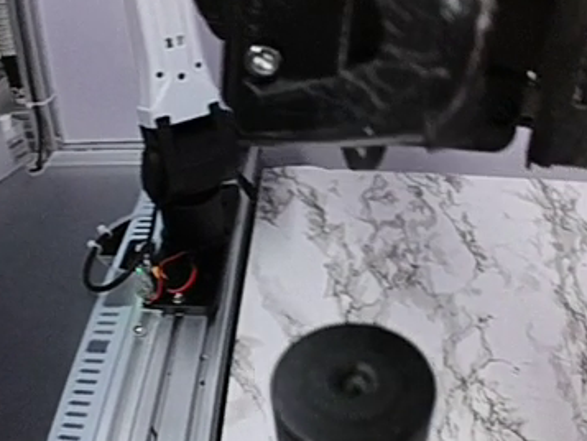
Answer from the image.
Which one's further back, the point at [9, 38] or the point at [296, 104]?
The point at [9, 38]
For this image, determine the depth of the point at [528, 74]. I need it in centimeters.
About 13.4 centimeters
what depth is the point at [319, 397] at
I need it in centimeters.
About 5.6 centimeters
